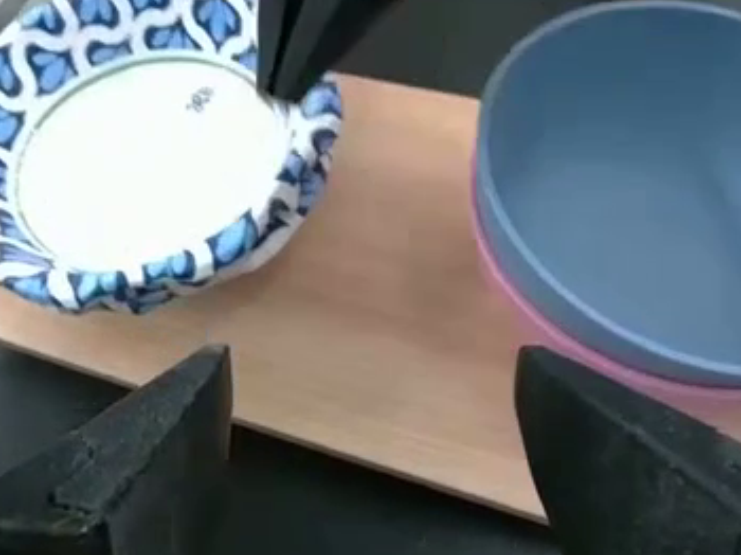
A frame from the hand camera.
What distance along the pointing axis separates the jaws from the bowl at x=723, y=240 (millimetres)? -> 158
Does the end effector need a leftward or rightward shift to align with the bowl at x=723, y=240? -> right
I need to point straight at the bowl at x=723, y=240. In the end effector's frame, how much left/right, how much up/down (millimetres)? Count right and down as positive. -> [151, 31]
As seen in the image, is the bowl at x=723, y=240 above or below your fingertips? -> above
